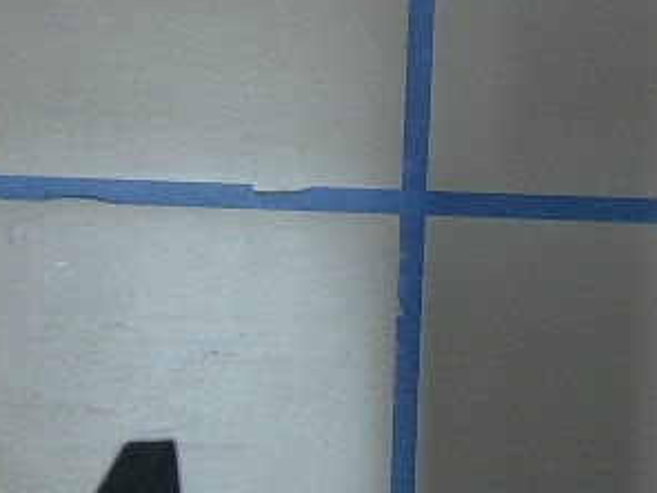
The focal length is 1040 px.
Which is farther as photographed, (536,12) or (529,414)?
(529,414)

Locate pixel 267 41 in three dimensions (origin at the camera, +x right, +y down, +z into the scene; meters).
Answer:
(-0.023, -0.078, 0.396)

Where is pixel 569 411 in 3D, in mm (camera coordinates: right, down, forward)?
(98, 67, 417)

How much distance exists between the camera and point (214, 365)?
0.426 m

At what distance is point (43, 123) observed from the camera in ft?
1.348

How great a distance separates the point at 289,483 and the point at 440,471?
0.062m

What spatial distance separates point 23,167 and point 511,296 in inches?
7.79

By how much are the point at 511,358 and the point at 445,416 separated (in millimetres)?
36

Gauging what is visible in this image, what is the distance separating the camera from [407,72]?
394 millimetres

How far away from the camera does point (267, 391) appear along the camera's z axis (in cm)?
42.6

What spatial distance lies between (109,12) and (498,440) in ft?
0.747

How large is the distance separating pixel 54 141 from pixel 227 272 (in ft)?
0.275

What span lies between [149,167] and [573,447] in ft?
0.668

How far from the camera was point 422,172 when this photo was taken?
40.2cm

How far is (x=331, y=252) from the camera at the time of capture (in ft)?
1.350

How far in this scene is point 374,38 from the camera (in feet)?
1.289

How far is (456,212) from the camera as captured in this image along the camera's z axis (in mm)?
404

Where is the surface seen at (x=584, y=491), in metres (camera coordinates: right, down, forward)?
(0.105, 0.101, 0.424)

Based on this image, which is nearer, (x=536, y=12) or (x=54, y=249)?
(x=536, y=12)

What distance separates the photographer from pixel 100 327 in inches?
16.79
